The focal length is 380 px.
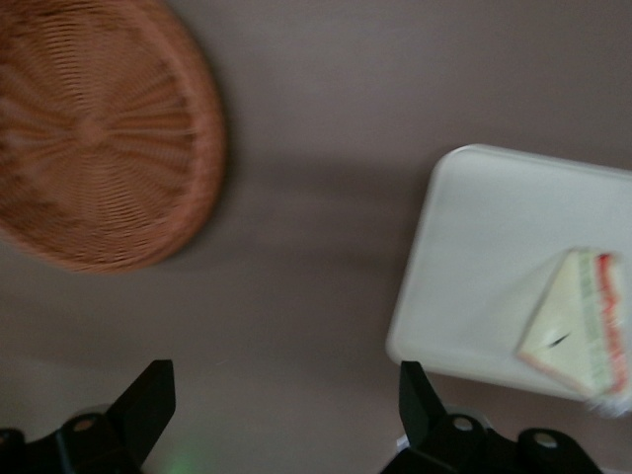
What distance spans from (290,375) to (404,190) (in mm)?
279

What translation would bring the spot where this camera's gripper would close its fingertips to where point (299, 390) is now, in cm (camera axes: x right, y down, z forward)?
(-1.3, 14.4, 34.2)

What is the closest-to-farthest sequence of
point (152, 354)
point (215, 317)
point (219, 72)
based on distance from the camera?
point (219, 72) → point (215, 317) → point (152, 354)

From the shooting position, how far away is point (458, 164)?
14.99 inches

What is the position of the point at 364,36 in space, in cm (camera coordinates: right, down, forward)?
(4.2, -18.9, 35.0)

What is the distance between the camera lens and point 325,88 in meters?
0.370

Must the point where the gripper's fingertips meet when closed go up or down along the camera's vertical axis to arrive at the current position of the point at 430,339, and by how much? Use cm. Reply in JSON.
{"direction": "down", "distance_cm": 6.3}

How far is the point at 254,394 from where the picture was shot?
51.6cm

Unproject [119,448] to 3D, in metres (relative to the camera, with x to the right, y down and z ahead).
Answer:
(-0.046, 0.048, 0.089)

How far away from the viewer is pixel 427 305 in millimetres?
440

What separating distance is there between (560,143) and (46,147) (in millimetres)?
527

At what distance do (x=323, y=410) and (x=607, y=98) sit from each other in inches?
18.53

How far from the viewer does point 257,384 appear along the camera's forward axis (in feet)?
1.669

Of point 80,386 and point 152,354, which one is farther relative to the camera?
point 80,386

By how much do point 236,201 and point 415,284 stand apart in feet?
0.721

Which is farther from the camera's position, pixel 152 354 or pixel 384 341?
pixel 152 354

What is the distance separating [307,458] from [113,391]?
0.964ft

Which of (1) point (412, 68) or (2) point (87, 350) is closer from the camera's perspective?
(1) point (412, 68)

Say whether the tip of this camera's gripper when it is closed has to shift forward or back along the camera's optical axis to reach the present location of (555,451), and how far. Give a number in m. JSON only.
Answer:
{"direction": "back", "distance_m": 0.073}

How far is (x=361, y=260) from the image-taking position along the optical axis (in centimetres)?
43.0

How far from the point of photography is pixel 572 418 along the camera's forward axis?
0.475m

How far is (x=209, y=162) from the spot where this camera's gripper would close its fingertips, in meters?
0.249

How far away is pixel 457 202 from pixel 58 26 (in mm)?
430

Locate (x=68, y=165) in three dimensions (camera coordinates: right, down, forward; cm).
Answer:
(-27.2, -8.4, 41.4)

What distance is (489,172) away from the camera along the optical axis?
381mm

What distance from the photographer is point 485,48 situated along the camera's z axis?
1.128 ft

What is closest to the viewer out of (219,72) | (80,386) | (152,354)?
(219,72)
